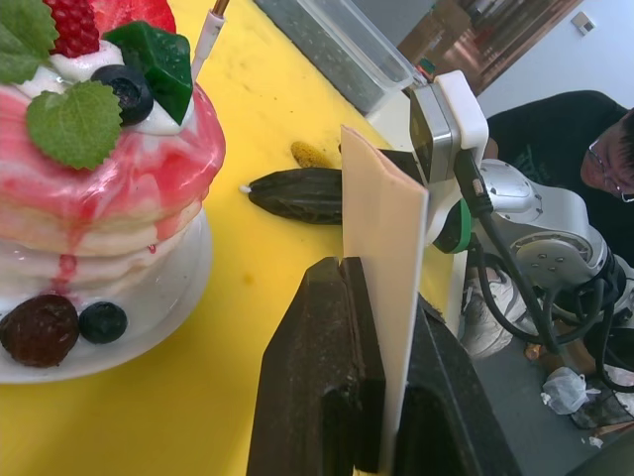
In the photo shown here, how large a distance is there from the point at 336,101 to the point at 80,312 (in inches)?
12.74

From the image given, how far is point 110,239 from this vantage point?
0.10 meters

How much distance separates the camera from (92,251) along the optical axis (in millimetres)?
102

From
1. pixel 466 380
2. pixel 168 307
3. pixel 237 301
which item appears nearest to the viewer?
pixel 466 380

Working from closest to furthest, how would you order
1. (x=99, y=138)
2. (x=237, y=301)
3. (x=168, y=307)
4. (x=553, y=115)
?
(x=99, y=138) → (x=168, y=307) → (x=237, y=301) → (x=553, y=115)

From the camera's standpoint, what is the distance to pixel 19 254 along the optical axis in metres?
0.10

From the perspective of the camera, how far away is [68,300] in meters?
0.11

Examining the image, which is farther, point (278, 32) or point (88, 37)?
point (278, 32)

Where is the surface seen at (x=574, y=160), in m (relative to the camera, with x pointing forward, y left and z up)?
(0.838, -0.551, 0.175)

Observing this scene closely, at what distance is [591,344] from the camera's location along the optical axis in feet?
0.96

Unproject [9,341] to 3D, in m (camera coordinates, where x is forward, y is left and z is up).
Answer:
(0.100, 0.080, -0.026)

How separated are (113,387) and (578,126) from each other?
1.01m

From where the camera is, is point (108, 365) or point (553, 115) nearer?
point (108, 365)

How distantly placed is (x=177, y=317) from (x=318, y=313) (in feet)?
0.28

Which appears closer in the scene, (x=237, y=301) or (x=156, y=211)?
(x=156, y=211)

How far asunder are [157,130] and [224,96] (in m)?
0.17

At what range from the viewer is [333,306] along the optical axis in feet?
0.22

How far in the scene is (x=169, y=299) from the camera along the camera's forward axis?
138mm

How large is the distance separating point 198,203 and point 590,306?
0.28 metres

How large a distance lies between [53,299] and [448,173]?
172mm

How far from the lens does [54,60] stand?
8.5cm

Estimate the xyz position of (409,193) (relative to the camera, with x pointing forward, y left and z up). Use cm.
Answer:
(5.6, -1.3, 0.7)

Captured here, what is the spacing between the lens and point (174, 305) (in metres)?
0.14
